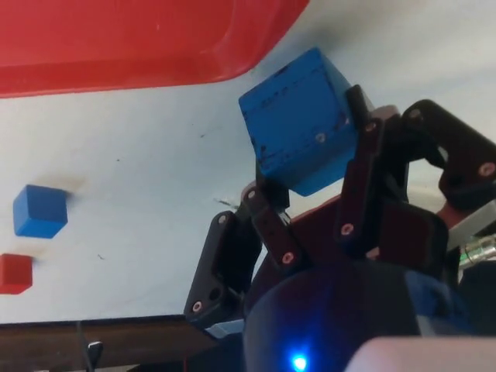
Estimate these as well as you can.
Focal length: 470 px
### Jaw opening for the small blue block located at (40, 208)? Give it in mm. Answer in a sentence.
The width of the small blue block located at (40, 208) is 38 mm.

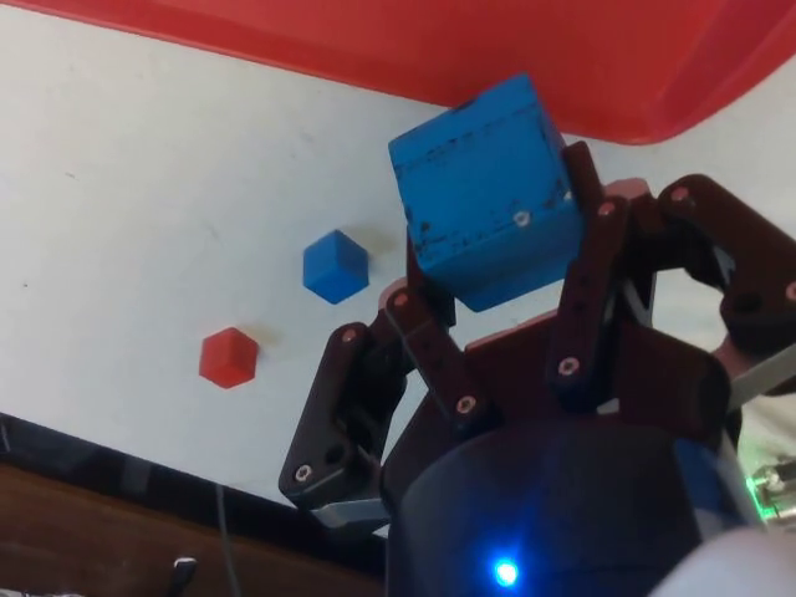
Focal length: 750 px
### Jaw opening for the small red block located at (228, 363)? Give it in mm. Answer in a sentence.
The width of the small red block located at (228, 363) is 37 mm.

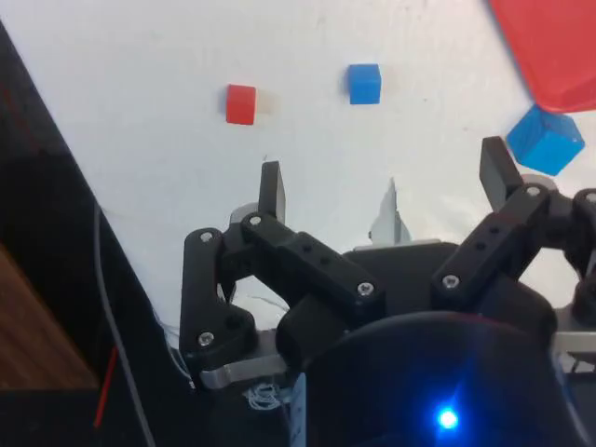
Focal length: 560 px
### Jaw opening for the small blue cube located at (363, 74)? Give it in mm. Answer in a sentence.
The width of the small blue cube located at (363, 74) is 31 mm.

